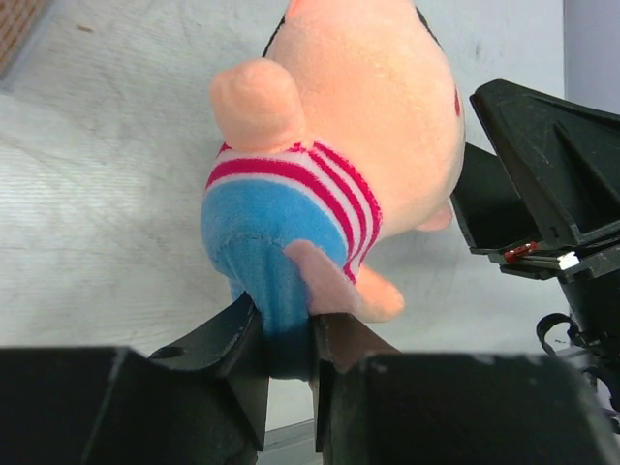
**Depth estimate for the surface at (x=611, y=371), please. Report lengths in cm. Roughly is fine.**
20 centimeters.

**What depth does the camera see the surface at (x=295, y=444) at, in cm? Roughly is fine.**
37 centimeters.

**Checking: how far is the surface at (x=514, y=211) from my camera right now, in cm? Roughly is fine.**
25 centimeters.

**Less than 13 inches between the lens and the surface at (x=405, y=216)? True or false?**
True.

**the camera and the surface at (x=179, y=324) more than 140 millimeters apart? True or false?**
True.

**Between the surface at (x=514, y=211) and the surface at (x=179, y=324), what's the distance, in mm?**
271 millimeters.

